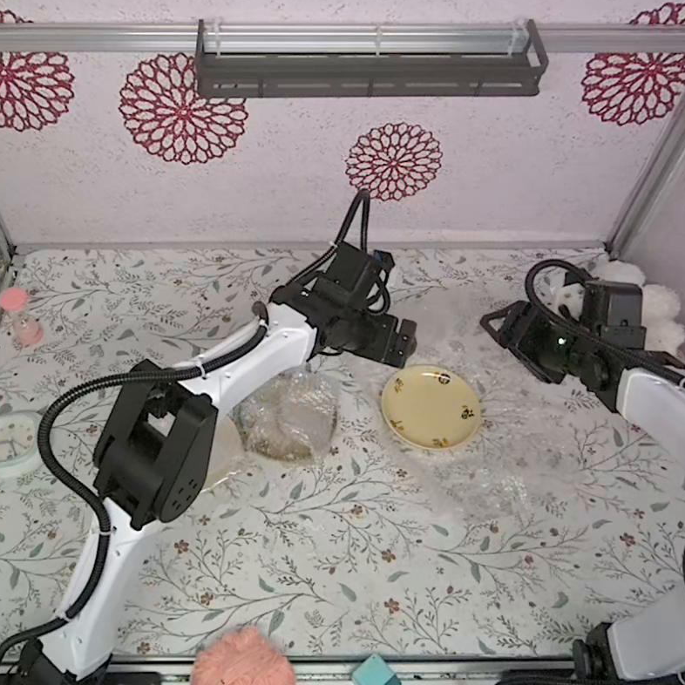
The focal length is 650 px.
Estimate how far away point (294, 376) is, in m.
0.985
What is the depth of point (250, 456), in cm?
95.0
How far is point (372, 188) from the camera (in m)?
1.194
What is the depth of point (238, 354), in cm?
62.9
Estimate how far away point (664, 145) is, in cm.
109.3
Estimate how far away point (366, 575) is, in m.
0.857
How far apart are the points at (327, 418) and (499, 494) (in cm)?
26.5
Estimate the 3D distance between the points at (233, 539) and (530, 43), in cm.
81.6
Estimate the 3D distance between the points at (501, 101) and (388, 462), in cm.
61.1
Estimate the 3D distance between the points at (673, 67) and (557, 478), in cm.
65.9
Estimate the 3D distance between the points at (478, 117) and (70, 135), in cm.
68.1
